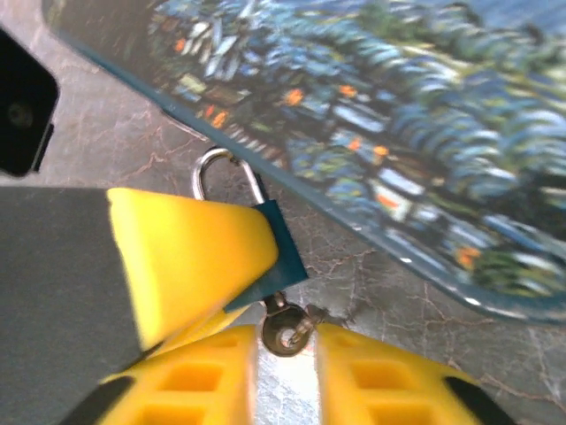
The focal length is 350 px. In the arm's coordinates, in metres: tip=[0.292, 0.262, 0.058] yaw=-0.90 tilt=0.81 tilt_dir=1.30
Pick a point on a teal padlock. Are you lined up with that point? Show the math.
Teal padlock: pixel (287, 272)
Where the gripper would land if lowered vertically: (346, 321)
Offset right in the picture ~ 0.001 m
Offset up in the picture ~ 0.017 m
Picture right, in the arm's axes = (cos(yaw), sin(yaw)) = (cos(-0.90), sin(-0.90)) = (0.622, -0.783)
Picture up, in the arm's axes = (-sin(yaw), cos(yaw)) = (0.783, 0.622)
Move = offset right * picture right + offset up * picture up = 0.001 * (0.622, -0.783) + 0.017 * (0.783, 0.622) = (0.014, 0.010) m
New position = tip + move = (0.292, 0.262) + (0.014, 0.010) = (0.306, 0.272) m
Distance to move = sqrt(0.014**2 + 0.010**2) = 0.017 m
Lined up (within 0.02 m)? 0.017 < 0.02, so yes
